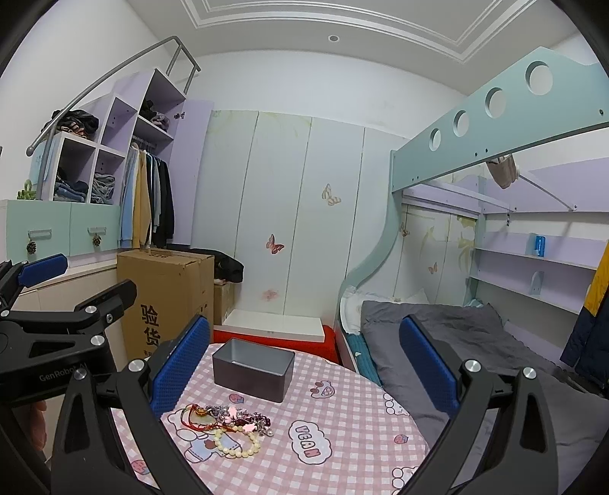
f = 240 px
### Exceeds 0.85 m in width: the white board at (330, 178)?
no

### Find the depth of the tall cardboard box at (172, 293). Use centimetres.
88.2 cm

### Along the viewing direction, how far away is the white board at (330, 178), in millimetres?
1551 mm

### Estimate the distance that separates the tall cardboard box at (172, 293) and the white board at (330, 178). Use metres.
1.203 m

